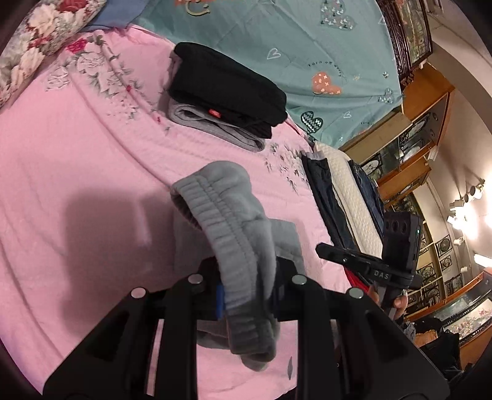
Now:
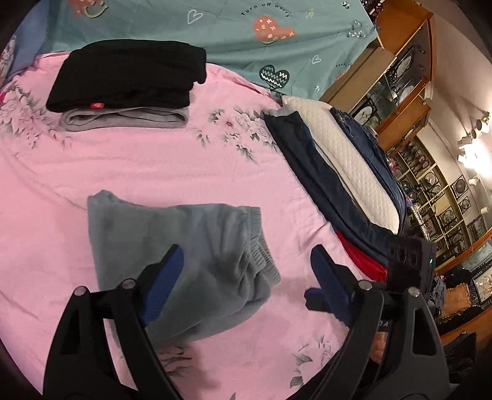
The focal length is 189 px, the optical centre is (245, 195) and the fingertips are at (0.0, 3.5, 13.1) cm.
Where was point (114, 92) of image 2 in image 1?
[233, 109]
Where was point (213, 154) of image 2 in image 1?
[274, 180]
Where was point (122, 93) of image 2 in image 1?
[239, 113]
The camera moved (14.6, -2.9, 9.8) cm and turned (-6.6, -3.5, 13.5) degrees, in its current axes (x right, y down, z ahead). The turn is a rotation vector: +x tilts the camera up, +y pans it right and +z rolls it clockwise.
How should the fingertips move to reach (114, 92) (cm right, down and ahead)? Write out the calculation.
Same point in image 1: (233, 109)
Lens distortion: too large to triangulate
Depth by eye: about 19.1 cm
Right of the camera: about -18.7 cm
Down from the camera: about -14.7 cm
Offset = (right, down, depth) - fingertips = (-18.7, -14.7, 19.1) - (0.0, 3.5, 13.1) = (-18.7, -18.2, 6.0) cm
Between the fingers? no
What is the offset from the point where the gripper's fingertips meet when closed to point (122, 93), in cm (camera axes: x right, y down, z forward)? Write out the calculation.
Same point in image 1: (239, 113)
Lens distortion: too large to triangulate
Depth by eye: about 20.1 cm
Right of the camera: about -17.8 cm
Down from the camera: about -14.7 cm
Offset = (right, down, depth) - fingertips = (-17.8, -14.7, 20.1) - (0.0, 3.5, 13.1) = (-17.8, -18.2, 7.0) cm
Between the fingers? no
